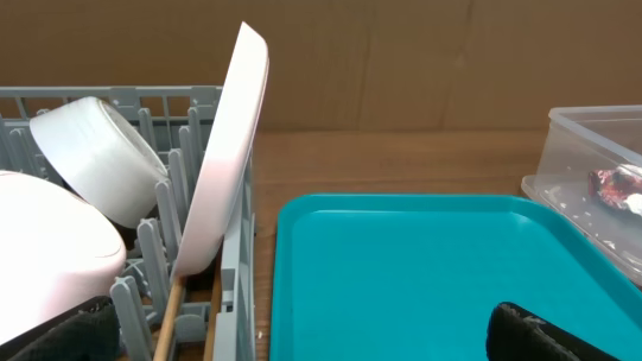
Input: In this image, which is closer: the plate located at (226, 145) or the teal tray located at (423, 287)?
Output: That would be the plate.
